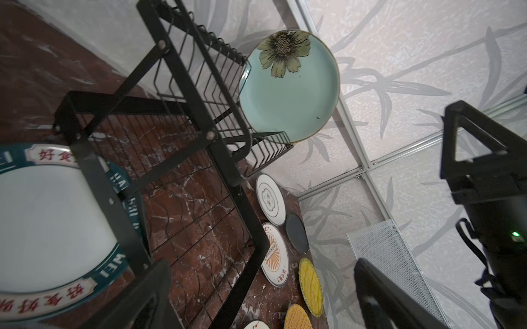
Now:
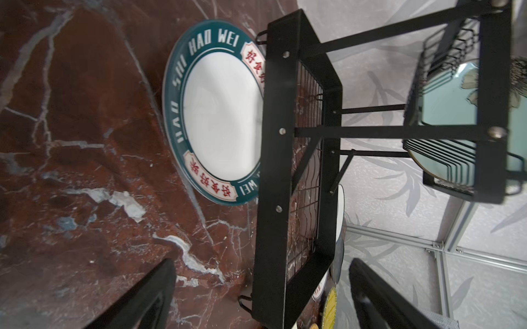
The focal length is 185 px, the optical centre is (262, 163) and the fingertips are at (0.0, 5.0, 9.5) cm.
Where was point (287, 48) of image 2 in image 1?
[76, 130]
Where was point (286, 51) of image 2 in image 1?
[76, 133]
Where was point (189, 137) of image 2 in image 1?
out of view
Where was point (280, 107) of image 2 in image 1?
[99, 181]
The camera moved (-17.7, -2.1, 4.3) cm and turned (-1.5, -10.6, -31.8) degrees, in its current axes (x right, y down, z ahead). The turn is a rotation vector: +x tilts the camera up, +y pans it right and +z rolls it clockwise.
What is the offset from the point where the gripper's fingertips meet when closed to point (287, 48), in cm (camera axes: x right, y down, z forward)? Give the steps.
In image 1: (76, 130)
Lens distortion: small
Corrected for the turn = (76, 130) rotated by (1.5, 10.6, 31.8) degrees = (170, 56)
Parallax in x = 170 - 287 = -117 px
Pixels from centre = 170 - 262 = -92 px
Depth = (focal length * move right - pixels from centre * move ahead) / parallax = (185 * (-17.7) - (-92) * 4.3) / (-117) = (-3274.5 - (-395.6)) / (-117) = -2878.9 / (-117) = 24.6 cm
Right of the camera ~ 3.4 cm
Down from the camera ~ -14.4 cm
Offset = (right, down, depth) - fingertips = (3.4, -14.4, 24.6) - (0.0, 5.0, 9.5) = (3.4, -19.4, 15.1) cm
Would closing now pinch that exact spot? no
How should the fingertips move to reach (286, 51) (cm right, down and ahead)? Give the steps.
In image 1: (76, 133)
Lens distortion: small
Corrected for the turn = (76, 133) rotated by (1.5, 10.6, 31.8) degrees = (169, 59)
Parallax in x = 169 - 286 = -117 px
Pixels from centre = 169 - 262 = -93 px
Depth = (focal length * move right - pixels from centre * move ahead) / parallax = (185 * (-17.7) - (-93) * 4.3) / (-117) = (-3274.5 - (-399.9)) / (-117) = -2874.6 / (-117) = 24.6 cm
Right of the camera ~ 3.2 cm
Down from the camera ~ -14.1 cm
Offset = (right, down, depth) - fingertips = (3.2, -14.1, 24.6) - (0.0, 5.0, 9.5) = (3.2, -19.1, 15.1) cm
Would closing now pinch that exact spot? no
